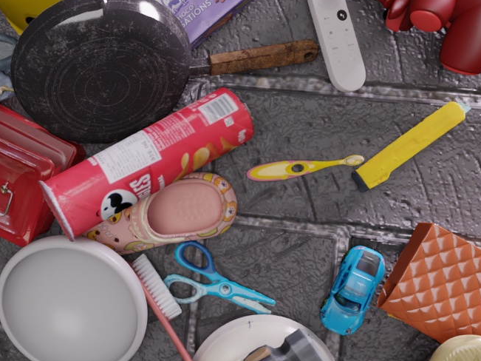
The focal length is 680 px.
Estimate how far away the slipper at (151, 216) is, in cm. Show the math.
Opposite edges: (102, 244), (228, 181)
Physical size parallel to the image plane: about 16.2 cm
Apparent size = sqrt((228 - 102)^2 + (244 - 181)^2) = 141 px
Distance = focal length * physical size / apparent size = 680 * 16.2 / 141 = 78.1 cm
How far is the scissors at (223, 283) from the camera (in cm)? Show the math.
Opposite edges: (178, 244), (269, 313)
Physical size parallel to the image plane: about 13.5 cm
Apparent size = sqrt((269 - 178)^2 + (313 - 244)^2) = 114 px
Distance = focal length * physical size / apparent size = 680 * 13.5 / 114 = 80.5 cm
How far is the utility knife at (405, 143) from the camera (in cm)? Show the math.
Opposite edges: (357, 184), (466, 104)
Physical size parallel to the image plane: about 15.4 cm
Apparent size = sqrt((466 - 357)^2 + (184 - 104)^2) = 135 px
Distance = focal length * physical size / apparent size = 680 * 15.4 / 135 = 77.6 cm
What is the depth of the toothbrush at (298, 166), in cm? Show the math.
Opposite edges: (246, 174), (364, 161)
Physical size parallel to the image plane: about 13.7 cm
Apparent size = sqrt((364 - 246)^2 + (174 - 161)^2) = 119 px
Distance = focal length * physical size / apparent size = 680 * 13.7 / 119 = 78.3 cm
